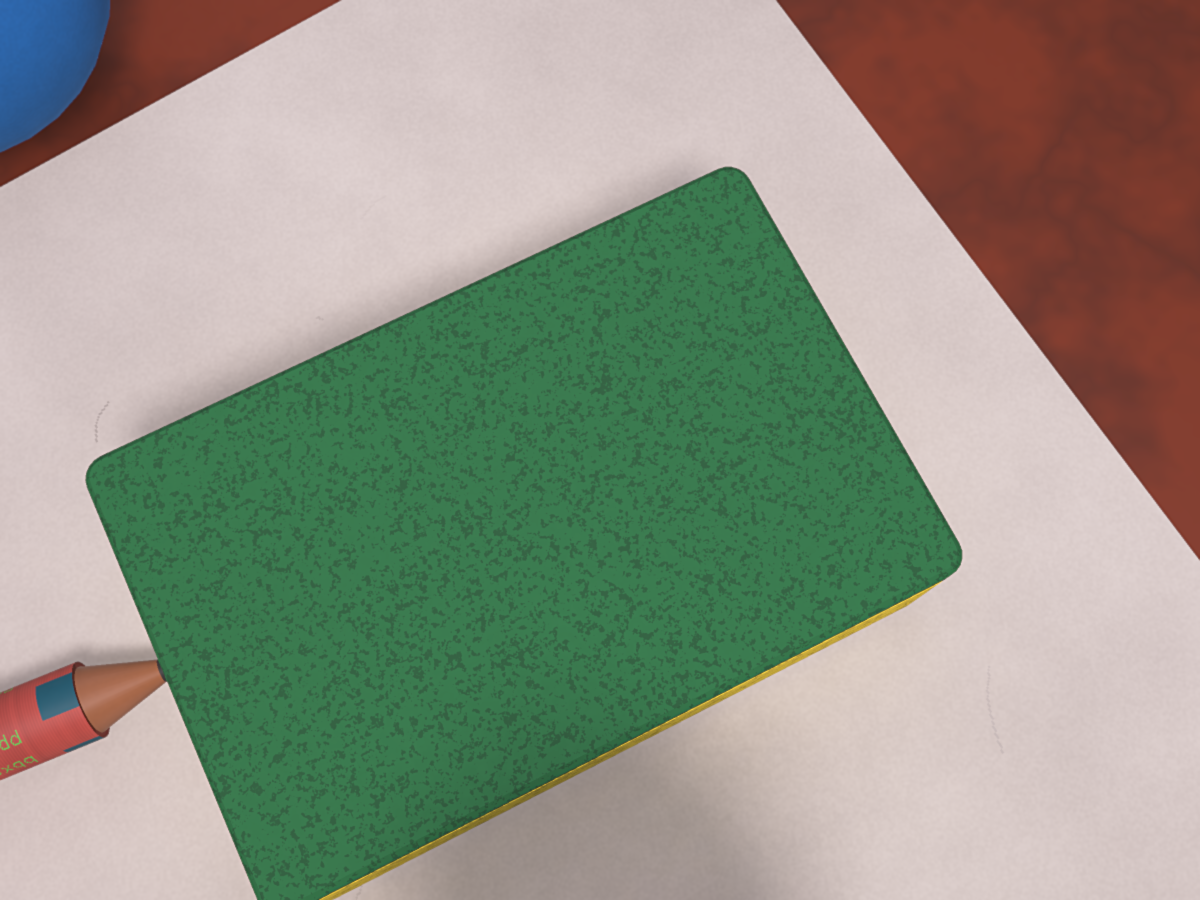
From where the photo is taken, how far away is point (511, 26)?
0.861ft

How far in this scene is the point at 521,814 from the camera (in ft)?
0.739

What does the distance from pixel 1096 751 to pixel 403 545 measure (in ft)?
0.391

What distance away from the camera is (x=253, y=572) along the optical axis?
0.202 meters

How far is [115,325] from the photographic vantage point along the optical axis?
0.248m

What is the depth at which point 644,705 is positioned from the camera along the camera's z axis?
7.74 inches

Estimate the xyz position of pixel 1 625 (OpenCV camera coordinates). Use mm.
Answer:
(-102, 30, 234)

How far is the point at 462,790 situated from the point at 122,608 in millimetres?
77

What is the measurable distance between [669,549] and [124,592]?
0.321 feet

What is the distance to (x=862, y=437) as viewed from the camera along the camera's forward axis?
0.206 metres

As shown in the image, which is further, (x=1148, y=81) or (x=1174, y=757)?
(x=1148, y=81)

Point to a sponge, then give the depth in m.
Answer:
(514, 535), 0.203 m

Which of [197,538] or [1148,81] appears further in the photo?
[1148,81]

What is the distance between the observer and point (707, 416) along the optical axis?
20.7 cm

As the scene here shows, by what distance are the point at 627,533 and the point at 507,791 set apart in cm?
4.1

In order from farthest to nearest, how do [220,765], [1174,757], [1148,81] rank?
1. [1148,81]
2. [1174,757]
3. [220,765]

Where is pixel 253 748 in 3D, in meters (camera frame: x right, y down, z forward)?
(-0.049, 0.042, 0.195)

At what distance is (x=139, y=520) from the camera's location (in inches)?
8.03
